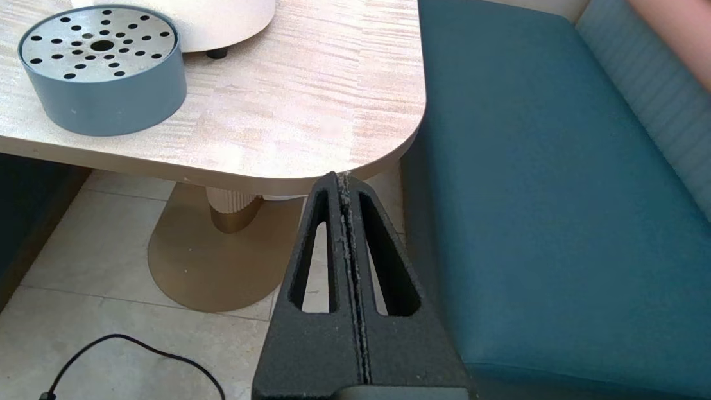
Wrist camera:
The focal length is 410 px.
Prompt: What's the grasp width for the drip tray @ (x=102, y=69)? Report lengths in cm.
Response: about 11.1 cm

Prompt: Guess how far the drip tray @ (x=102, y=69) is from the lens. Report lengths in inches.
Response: about 12.0 in

